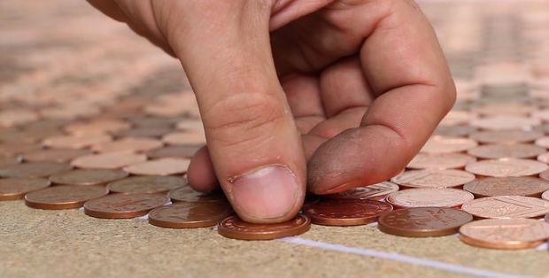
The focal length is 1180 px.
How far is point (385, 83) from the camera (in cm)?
29.6
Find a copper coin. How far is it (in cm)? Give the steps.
Pixel: (262, 229)
Edge pixels: (217, 230), (310, 227)
Size in pixels = sqrt((310 - 217)^2 + (230 - 227)^2) = 93 px
Actual size ≈ 2.0 cm
Distance = focal length * actual size / size in pixels = 1180 * 2.0 / 93 = 25.4 cm
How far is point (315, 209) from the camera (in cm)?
27.2
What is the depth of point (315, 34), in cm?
31.3
